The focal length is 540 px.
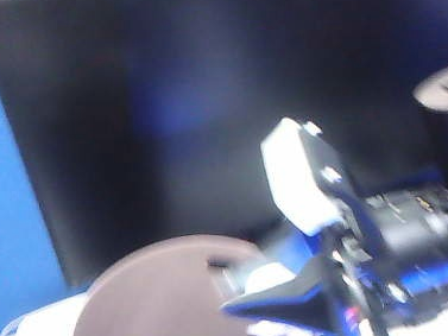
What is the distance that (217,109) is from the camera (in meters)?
0.59

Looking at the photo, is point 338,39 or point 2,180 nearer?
point 338,39

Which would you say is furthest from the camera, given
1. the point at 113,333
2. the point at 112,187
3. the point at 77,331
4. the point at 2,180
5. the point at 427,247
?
the point at 2,180

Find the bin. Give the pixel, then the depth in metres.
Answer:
(146, 329), 0.551 metres

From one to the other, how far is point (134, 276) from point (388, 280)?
261 mm

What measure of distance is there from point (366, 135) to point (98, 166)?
1.133 ft

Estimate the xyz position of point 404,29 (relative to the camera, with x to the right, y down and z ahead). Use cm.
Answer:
(20.6, -16.0, 63.9)

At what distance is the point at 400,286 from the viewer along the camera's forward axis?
1.125 feet

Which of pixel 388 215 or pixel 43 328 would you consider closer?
pixel 388 215

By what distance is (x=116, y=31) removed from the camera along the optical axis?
19.83 inches

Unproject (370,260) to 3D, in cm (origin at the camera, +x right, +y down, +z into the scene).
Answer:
(8.9, 5.6, 33.8)

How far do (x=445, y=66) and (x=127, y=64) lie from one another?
1.329ft

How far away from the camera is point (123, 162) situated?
22.99 inches

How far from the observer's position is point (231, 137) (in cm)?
62.3

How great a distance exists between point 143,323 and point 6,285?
33.1 cm

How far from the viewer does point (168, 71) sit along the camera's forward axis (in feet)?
1.80

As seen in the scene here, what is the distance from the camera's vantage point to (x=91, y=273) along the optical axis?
651mm

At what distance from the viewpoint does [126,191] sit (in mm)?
607
